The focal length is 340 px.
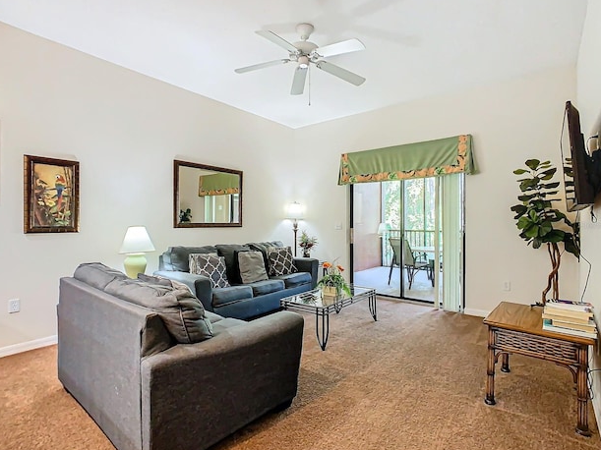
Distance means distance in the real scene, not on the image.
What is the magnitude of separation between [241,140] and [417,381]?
415 centimetres

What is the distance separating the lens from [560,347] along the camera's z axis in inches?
78.0

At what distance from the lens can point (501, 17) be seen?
2.84 m

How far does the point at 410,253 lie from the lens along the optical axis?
5.23 metres

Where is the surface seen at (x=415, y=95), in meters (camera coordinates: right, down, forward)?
(1.59, -1.78, 4.69)

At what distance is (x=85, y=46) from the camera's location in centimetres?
343

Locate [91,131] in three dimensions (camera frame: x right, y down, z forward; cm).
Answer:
(-222, -100, 365)

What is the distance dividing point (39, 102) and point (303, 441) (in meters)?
3.73

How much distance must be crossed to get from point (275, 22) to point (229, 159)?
2.49m

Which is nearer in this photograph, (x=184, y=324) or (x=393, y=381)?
(x=184, y=324)

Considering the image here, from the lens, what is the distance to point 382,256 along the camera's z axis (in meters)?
5.67

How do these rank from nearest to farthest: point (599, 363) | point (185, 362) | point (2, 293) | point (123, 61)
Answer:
point (185, 362) < point (599, 363) < point (2, 293) < point (123, 61)

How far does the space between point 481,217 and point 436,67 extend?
1.94 m

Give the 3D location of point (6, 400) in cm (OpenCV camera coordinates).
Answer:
(-200, 119, 233)

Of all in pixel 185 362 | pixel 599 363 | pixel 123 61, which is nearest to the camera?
pixel 185 362

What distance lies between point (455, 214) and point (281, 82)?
113 inches

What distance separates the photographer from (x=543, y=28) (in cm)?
301

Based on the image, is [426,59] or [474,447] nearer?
[474,447]

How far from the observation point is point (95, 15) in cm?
287

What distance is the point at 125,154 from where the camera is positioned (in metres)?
3.93

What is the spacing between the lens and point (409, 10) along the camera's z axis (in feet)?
9.01

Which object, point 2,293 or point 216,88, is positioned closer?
point 2,293

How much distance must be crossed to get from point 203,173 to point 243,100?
1206 millimetres
